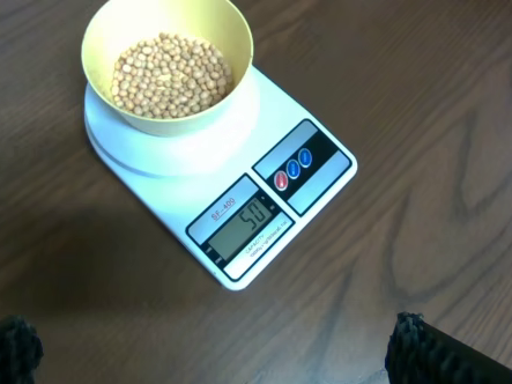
Shift the hand to face the pale yellow bowl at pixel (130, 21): how much over and up or down?
Answer:
You'd go 6.7 centimeters to the left and 7.5 centimeters up.
How far in front of the tool tip does the pale yellow bowl sit along the tool axis, ignoring sideways offset?
Answer:
Close to 25.1 centimeters.
how far from the white scale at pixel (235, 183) are the gripper tips right now
Answer:
The fingertips are 20.5 centimeters from the white scale.
